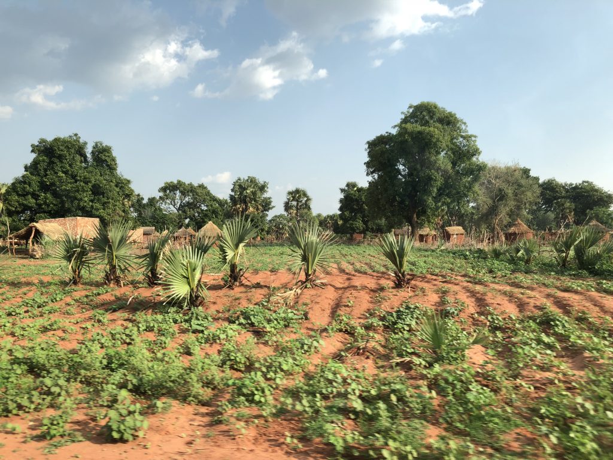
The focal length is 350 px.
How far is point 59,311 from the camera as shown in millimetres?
7941

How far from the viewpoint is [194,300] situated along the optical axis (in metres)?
7.47

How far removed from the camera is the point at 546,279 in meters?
10.3

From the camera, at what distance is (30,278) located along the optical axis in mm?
12477

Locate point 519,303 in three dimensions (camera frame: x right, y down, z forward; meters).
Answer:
(4.47, 1.55, 7.33)

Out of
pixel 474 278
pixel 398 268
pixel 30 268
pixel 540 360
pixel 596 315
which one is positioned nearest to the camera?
pixel 540 360

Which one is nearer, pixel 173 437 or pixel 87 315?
pixel 173 437

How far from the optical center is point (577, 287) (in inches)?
349

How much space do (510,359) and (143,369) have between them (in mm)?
5035

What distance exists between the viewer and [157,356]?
17.1 ft

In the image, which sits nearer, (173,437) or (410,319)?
(173,437)

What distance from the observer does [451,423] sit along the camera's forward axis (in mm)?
3475

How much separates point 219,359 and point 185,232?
3706 centimetres

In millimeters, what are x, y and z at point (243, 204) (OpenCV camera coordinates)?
(-7361, -2994, 41156)

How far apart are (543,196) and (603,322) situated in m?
53.6

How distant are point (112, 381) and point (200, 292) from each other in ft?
10.6

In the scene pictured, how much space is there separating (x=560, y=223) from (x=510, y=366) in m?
48.3

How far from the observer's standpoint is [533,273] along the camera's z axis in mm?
11625

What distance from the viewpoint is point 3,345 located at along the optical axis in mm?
5543

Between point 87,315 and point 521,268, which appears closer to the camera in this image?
point 87,315

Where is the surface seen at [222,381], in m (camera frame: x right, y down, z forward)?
(-1.09, 1.97, 4.56)

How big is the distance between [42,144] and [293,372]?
35.9m

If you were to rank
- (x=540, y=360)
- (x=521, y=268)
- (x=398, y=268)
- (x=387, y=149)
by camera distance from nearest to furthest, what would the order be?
(x=540, y=360) → (x=398, y=268) → (x=521, y=268) → (x=387, y=149)
